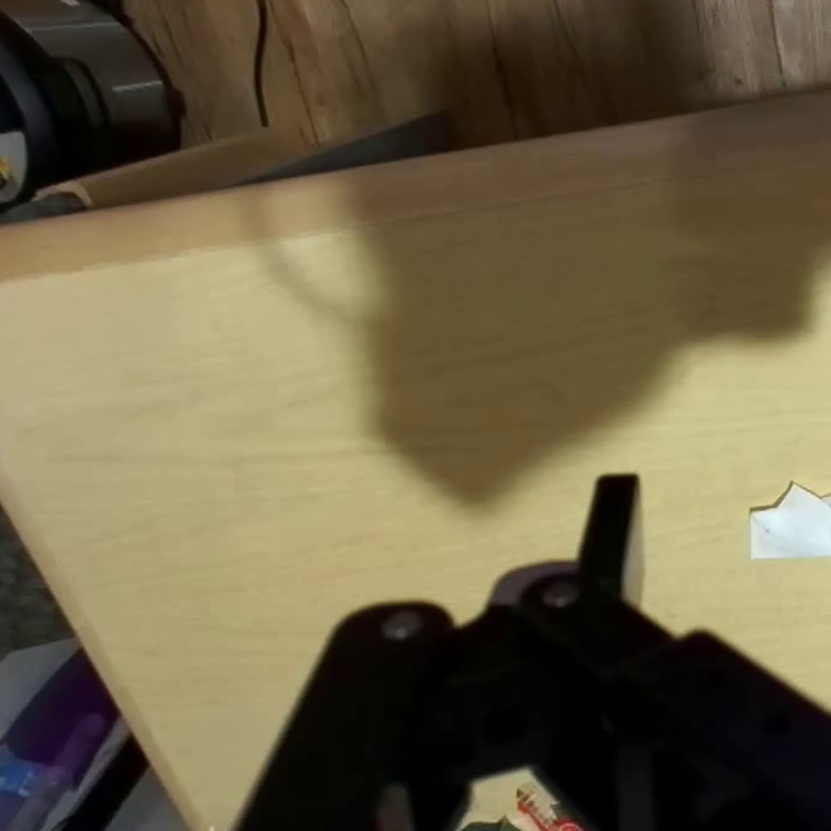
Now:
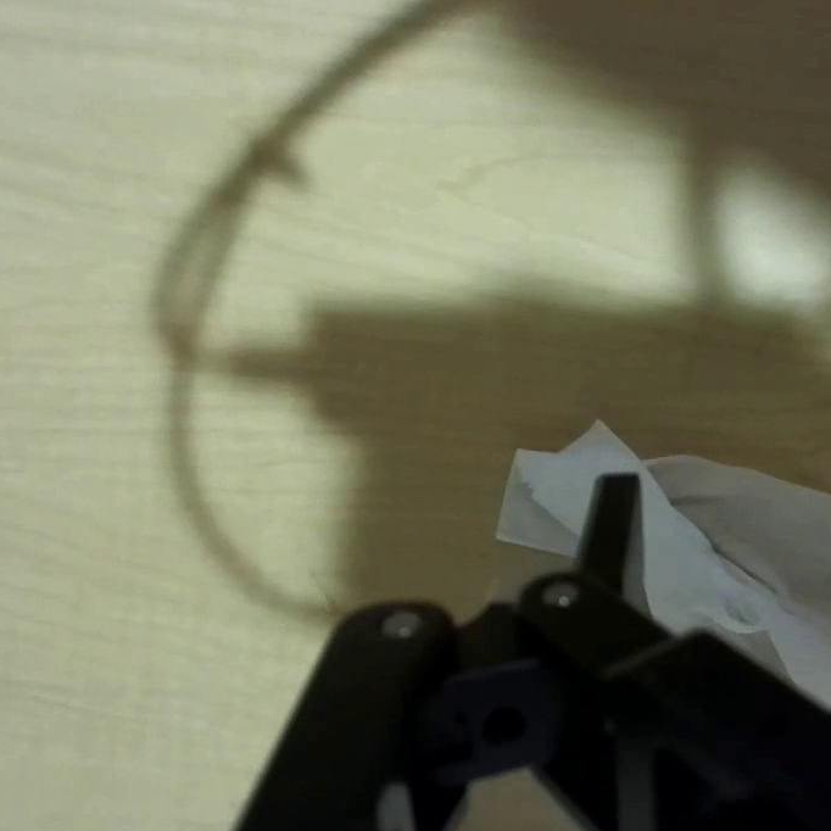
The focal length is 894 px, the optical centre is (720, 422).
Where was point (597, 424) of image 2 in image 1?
[793, 485]
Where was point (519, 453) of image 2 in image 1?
[754, 512]
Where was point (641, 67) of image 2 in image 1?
[765, 287]
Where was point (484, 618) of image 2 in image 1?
on the gripper
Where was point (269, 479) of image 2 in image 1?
hidden
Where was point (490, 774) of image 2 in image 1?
on the gripper
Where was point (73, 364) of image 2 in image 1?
[493, 531]
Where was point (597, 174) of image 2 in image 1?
[755, 352]
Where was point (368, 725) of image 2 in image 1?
on the gripper
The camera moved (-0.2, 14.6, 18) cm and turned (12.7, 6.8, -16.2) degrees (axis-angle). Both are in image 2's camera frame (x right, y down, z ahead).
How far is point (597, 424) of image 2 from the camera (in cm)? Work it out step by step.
Same point in image 1: (793, 485)
Lens distortion: small
Corrected for the turn = (793, 485) rotated by (-12.7, -6.8, 16.2) degrees = (638, 692)
Shift in y = 692 - 424 = 268 px
Pixels from centre = 692 - 422 = 270 px
Depth = (focal length × move down - pixels from centre × move ahead) / shift = (894 × 14.6 - 270 × 18) / 268 = (13052.4 - 4860) / 268 = 8192.4 / 268 = 30.6 cm
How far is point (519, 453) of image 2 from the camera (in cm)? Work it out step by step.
Same point in image 1: (754, 512)
Lens distortion: small
Corrected for the turn = (754, 512) rotated by (-12.7, -6.8, 16.2) degrees = (591, 710)
Shift in y = 710 - 453 = 257 px
Pixels from centre = 710 - 422 = 288 px
Depth = (focal length × move down - pixels from centre × move ahead) / shift = (894 × 14.6 - 288 × 18) / 257 = (13052.4 - 5184) / 257 = 7868.4 / 257 = 30.6 cm
